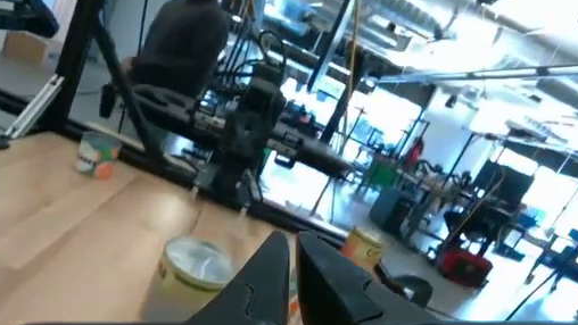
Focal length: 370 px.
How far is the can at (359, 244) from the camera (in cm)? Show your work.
Real size ≈ 6.4 cm
Edge pixels: (347, 238), (381, 255)
Size in pixels = √((381 - 347)² + (255 - 238)²) = 38 px
Depth = focal length · real size / size in pixels = 370 · 6.4 / 38 = 62.3 cm
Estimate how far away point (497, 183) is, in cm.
447.7
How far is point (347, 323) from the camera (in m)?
0.07
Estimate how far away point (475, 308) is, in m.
3.95
